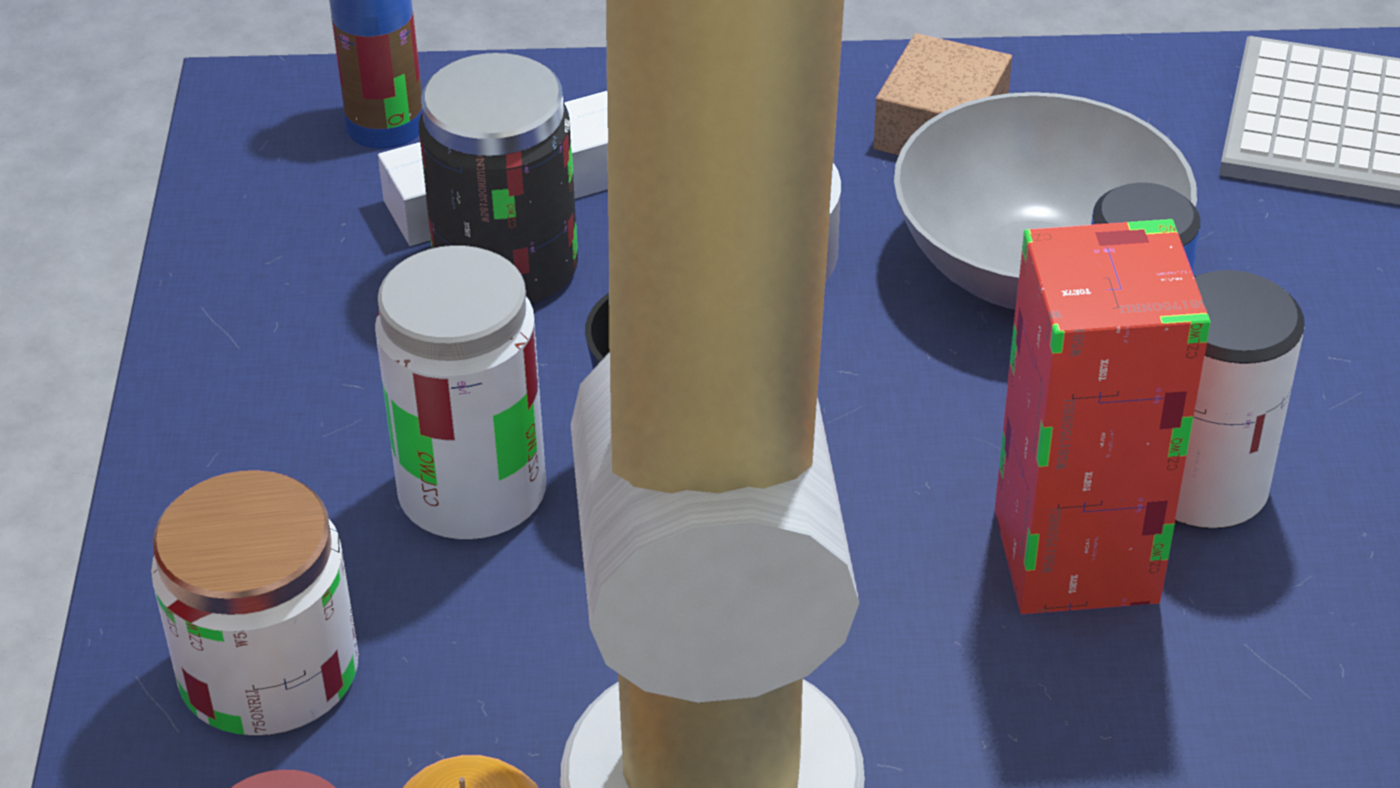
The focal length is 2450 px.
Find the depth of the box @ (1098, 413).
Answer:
Roughly 1.1 meters
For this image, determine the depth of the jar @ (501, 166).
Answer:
Roughly 1.3 meters
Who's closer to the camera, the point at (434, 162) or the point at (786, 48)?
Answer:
The point at (786, 48)
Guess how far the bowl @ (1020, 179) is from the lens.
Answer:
Roughly 1.4 meters
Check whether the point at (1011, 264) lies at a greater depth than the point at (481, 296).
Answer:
Yep
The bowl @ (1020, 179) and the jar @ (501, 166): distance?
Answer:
Roughly 0.3 meters
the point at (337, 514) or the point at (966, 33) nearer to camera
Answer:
The point at (337, 514)
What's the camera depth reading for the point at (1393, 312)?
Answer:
Roughly 1.4 meters
